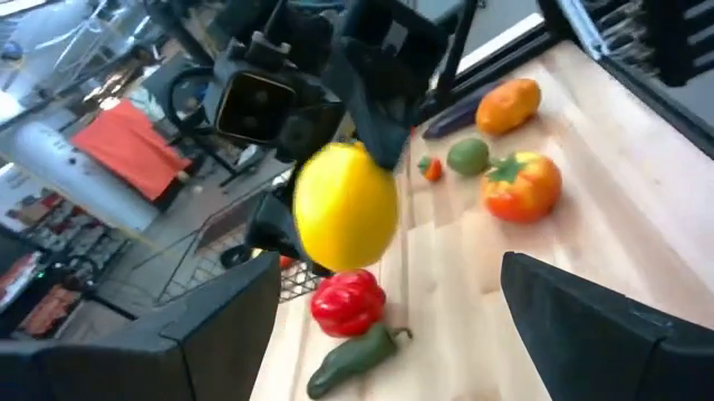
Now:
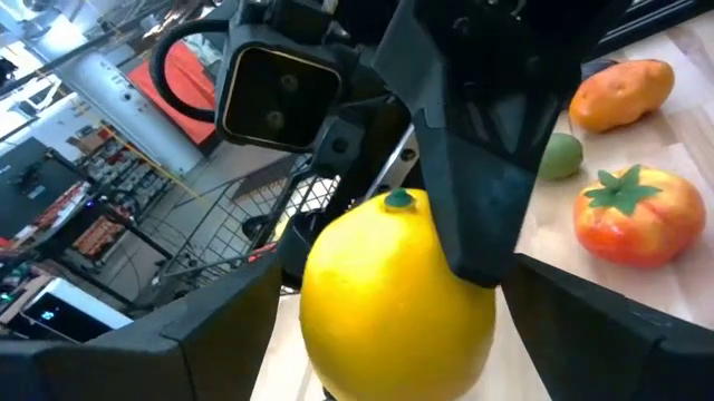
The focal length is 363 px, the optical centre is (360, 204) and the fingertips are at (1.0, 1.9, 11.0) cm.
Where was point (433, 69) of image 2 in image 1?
[357, 82]
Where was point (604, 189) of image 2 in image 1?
[496, 170]
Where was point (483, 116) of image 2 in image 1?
[384, 107]
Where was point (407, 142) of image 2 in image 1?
[341, 129]
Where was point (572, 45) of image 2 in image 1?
[425, 71]
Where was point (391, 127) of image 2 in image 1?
[327, 125]
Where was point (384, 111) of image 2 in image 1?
[324, 114]
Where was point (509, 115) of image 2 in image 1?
[397, 105]
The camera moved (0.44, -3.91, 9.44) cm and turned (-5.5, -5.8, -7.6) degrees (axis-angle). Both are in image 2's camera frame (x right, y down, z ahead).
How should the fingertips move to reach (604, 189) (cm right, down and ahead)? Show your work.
Match in image 1: (496, 170)
Lens distortion: small
Without the rotation = (496, 170) rotated by (5.5, 5.8, 7.6) degrees = (547, 154)
Parallax in x = 547 - 604 = -57 px
Pixels from centre = 547 - 360 = 187 px
Depth = (focal length * move right - pixels from centre * move ahead) / parallax = (363 * 0.44 - 187 * 9.44) / (-57) = (159.72 - 1765.28) / (-57) = -1605.56 / (-57) = 28.2 cm
Right of the camera ≈ 19.2 cm
Down from the camera ≈ -1.1 cm
From the fingertips = (right, down, depth) - fingertips = (19.2, -1.1, 28.2) - (1.0, 1.9, 11.0) = (18.2, -3.0, 17.2) cm
Would closing now pinch that exact spot? no
